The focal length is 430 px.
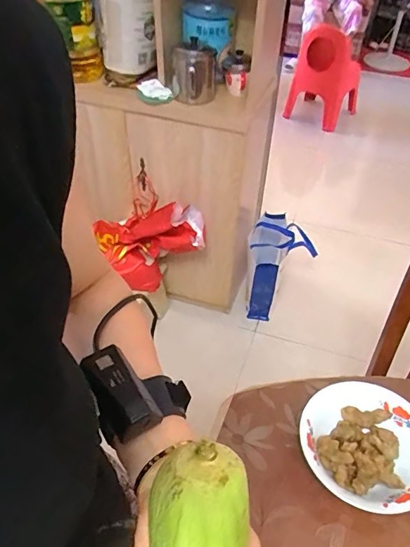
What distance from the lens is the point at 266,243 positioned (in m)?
1.77

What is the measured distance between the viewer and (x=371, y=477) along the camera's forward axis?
0.47m

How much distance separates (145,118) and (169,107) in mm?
86

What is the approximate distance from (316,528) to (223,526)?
37.4cm

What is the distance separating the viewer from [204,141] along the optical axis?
4.491 ft

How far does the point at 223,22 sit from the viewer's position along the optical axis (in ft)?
4.37

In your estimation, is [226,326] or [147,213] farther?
[226,326]

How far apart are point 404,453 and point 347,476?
9.2cm

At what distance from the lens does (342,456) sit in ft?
1.68

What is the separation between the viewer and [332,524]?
19.07 inches

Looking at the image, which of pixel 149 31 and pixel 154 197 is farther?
pixel 154 197

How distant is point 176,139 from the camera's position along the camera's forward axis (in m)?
1.40

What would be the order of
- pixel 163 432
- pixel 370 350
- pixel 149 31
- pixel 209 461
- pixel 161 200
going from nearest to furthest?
pixel 209 461, pixel 163 432, pixel 149 31, pixel 161 200, pixel 370 350

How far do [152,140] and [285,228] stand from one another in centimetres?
72.4

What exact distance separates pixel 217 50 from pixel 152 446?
1360 millimetres

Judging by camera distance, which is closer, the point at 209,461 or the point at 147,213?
the point at 209,461

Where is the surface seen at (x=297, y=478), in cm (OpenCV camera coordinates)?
(12.4, 27.3, 53.3)

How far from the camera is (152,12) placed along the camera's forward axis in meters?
1.26

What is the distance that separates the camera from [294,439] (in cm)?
56.6

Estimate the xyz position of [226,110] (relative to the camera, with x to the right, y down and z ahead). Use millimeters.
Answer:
(65, -462, 1309)

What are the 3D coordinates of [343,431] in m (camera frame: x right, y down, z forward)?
(0.188, 0.214, 0.550)

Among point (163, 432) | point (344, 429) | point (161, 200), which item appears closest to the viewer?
point (163, 432)

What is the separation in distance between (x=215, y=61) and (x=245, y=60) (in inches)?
3.53
